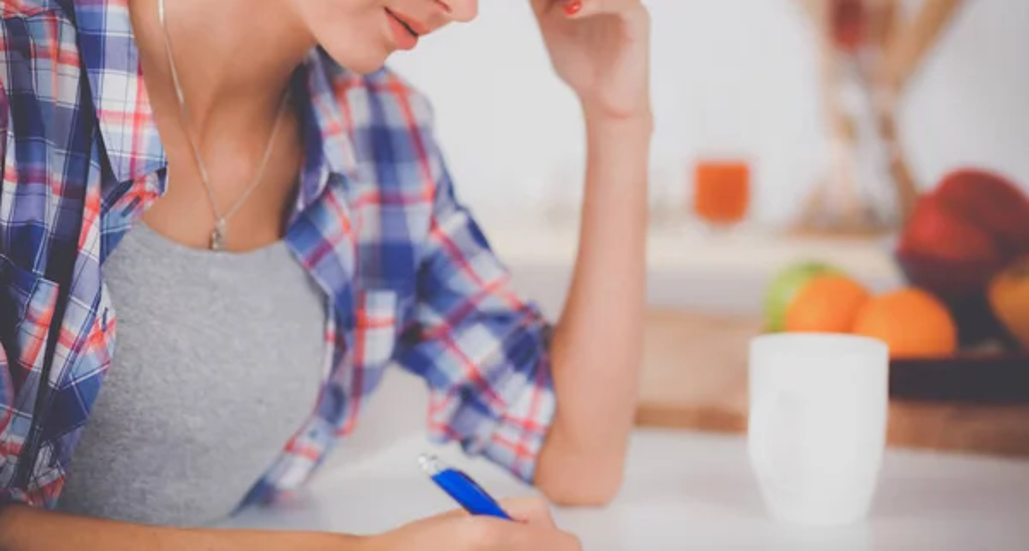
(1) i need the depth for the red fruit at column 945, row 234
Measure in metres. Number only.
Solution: 1.67
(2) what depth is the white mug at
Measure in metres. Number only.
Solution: 1.24
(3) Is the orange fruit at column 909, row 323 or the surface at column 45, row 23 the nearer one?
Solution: surface at column 45, row 23
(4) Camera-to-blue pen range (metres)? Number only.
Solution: 1.16
